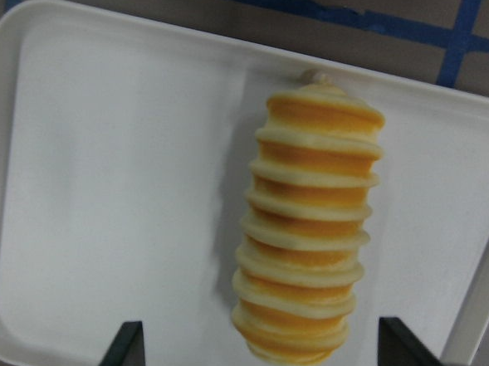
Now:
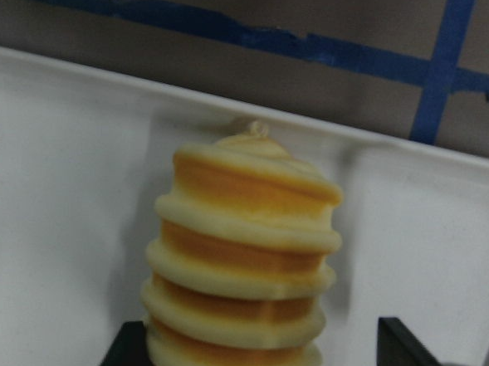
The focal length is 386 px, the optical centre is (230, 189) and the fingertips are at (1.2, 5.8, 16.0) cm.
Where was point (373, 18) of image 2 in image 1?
out of view
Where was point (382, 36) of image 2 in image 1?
[418, 12]
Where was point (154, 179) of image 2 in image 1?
[245, 120]
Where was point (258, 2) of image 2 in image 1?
out of view
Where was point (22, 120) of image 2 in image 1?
[160, 76]
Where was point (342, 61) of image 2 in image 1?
[389, 30]
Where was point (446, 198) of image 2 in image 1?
[460, 127]
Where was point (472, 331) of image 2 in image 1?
[475, 228]
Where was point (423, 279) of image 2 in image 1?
[441, 188]
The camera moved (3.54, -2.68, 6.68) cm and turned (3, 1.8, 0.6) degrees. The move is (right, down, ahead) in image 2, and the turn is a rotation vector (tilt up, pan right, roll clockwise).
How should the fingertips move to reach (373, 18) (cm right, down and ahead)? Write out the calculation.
Match in image 1: out of view, so can't triangulate
Depth: about 14.2 cm
Right of the camera = (x - centre x) * depth / focal length = (373 - 230) * 14.2 / 386 = 5.3 cm
Down from the camera = (y - centre y) * depth / focal length = (18 - 189) * 14.2 / 386 = -6.3 cm
From the fingertips = (right, down, depth) - fingertips = (5.3, -6.3, 14.2) - (1.2, 5.8, 16.0) = (4.1, -12.1, -1.8) cm
Is that point where the fingertips would close? no
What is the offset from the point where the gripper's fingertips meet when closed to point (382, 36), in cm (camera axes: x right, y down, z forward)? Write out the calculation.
Match in image 1: (418, 12)
Lens distortion: small, but the parallax is too slight for a reliable depth
Depth: about 14.3 cm
Right of the camera = (x - centre x) * depth / focal length = (382 - 230) * 14.3 / 386 = 5.6 cm
Down from the camera = (y - centre y) * depth / focal length = (36 - 189) * 14.3 / 386 = -5.7 cm
From the fingertips = (right, down, depth) - fingertips = (5.6, -5.7, 14.3) - (1.2, 5.8, 16.0) = (4.4, -11.5, -1.7) cm
Is that point where the fingertips would close? no
